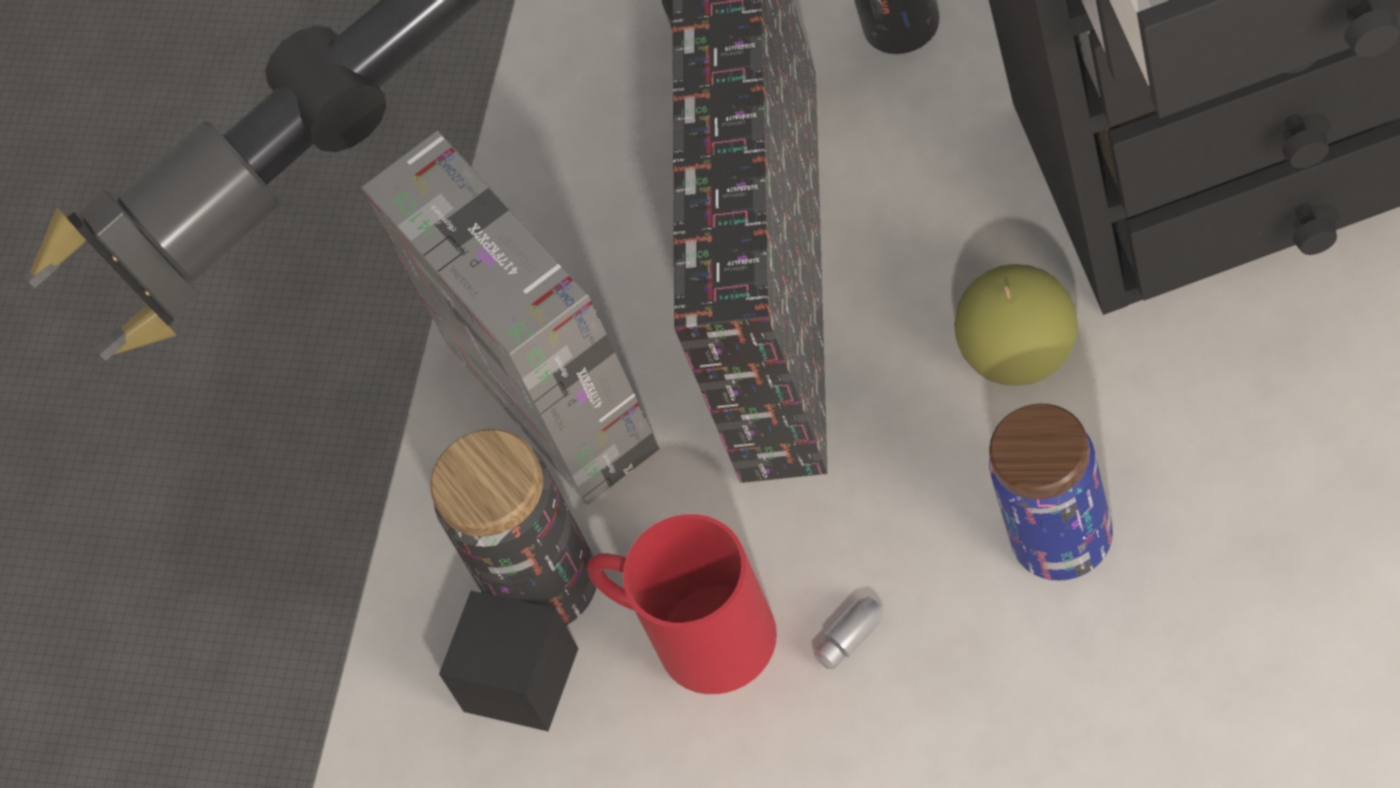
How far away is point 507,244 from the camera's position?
212.6 centimetres

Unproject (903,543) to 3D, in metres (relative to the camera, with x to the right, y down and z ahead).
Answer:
(0.127, 0.093, 2.197)

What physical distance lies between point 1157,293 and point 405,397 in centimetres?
100.9

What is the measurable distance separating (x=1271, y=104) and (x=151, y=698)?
4.184 ft

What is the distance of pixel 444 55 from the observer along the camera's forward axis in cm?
323.7

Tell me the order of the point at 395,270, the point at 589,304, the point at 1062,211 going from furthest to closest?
the point at 395,270 → the point at 1062,211 → the point at 589,304

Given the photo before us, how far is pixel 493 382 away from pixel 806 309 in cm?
20.8

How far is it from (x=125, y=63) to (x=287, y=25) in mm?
159

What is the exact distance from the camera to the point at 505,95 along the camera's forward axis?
242.8 centimetres

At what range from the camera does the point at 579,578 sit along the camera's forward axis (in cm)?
218.9

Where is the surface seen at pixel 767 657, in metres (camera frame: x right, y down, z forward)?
(0.042, 0.163, 2.172)

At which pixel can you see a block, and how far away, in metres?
[509, 660], 2.149 metres

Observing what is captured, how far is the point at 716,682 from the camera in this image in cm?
215.9

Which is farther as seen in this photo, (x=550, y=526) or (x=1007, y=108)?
(x=1007, y=108)

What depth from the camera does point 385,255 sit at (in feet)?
10.311

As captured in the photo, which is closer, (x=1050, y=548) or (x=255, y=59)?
(x=1050, y=548)

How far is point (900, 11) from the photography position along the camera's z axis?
2.329 meters

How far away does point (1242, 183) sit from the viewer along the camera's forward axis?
2156mm
